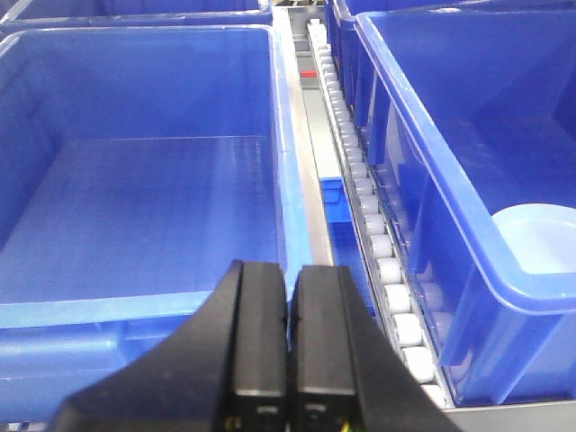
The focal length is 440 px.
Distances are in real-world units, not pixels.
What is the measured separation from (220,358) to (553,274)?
0.239 metres

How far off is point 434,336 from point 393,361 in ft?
1.158

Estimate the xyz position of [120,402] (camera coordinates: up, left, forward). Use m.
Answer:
(-0.030, 0.023, 0.065)

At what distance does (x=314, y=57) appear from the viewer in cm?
94.2

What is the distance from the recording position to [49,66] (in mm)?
560

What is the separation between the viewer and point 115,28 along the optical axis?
54.6 centimetres

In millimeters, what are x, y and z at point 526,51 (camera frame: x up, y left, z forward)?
(203, -349, 628)

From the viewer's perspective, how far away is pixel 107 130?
62.5 cm

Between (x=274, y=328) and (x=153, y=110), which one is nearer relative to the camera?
(x=274, y=328)

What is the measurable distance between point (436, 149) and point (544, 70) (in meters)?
0.416

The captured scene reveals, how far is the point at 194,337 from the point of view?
85 mm

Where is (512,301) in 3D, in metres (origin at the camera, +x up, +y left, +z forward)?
(-0.058, -0.131, 0.249)

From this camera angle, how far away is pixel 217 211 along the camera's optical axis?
52.6 centimetres

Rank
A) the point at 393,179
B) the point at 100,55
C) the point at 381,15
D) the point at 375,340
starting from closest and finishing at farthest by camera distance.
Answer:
the point at 375,340
the point at 393,179
the point at 100,55
the point at 381,15

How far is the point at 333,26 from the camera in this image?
800 mm

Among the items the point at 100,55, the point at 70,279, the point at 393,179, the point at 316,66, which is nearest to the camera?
the point at 70,279

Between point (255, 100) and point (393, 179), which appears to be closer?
point (393, 179)

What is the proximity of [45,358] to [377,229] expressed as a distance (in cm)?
37.8

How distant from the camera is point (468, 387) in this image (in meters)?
0.336

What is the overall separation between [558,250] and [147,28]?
541 mm

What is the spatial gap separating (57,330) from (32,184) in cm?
36.3

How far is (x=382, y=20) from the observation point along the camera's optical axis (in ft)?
1.983

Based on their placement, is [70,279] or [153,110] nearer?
[70,279]
